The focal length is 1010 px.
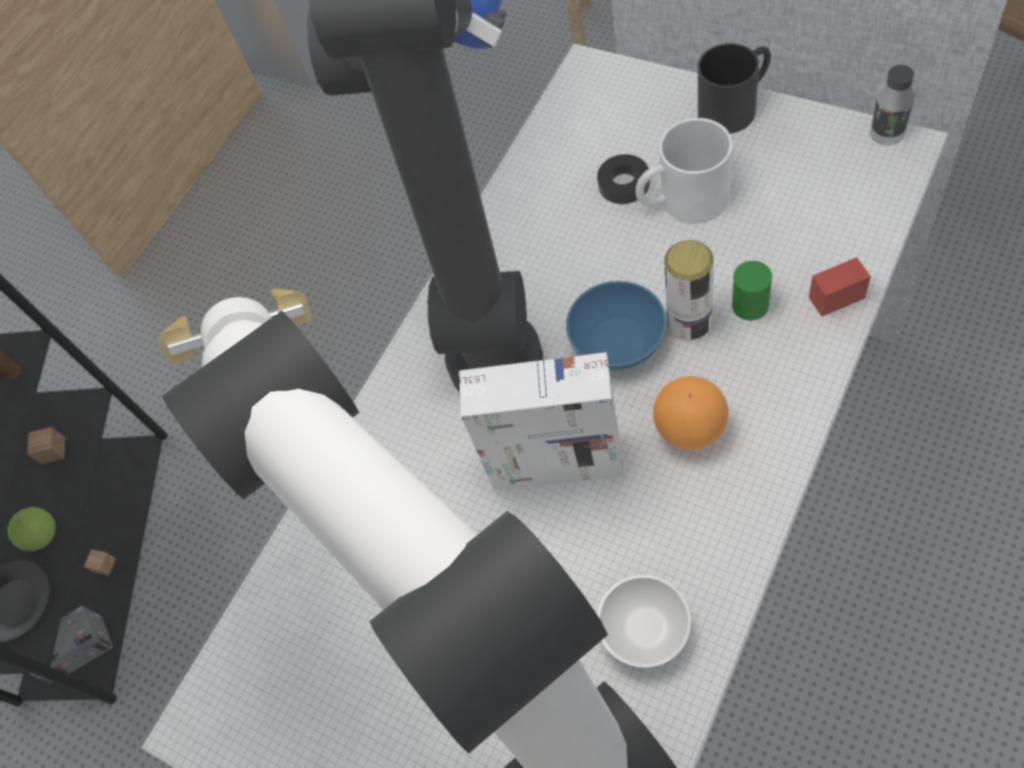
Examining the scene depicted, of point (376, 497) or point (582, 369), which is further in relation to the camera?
point (582, 369)

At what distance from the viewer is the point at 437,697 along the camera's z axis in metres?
0.597

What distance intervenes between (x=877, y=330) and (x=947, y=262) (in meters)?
0.235

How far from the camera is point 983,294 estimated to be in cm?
200.6

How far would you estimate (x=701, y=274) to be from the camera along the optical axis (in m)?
1.086

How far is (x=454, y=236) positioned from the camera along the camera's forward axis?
0.975m

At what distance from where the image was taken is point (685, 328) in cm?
117.5

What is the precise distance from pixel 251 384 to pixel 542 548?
275 millimetres

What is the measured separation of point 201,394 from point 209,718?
0.474 m

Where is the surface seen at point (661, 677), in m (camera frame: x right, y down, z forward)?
(0.150, 0.295, 1.022)

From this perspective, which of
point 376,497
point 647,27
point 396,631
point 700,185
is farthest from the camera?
point 647,27

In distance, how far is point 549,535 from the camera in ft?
3.650

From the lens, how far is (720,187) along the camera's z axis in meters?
1.232

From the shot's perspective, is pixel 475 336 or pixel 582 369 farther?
pixel 475 336

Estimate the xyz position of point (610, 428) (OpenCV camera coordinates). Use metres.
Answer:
(0.099, 0.045, 1.025)

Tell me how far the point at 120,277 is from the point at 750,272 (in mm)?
1714

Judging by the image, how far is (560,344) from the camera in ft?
4.024
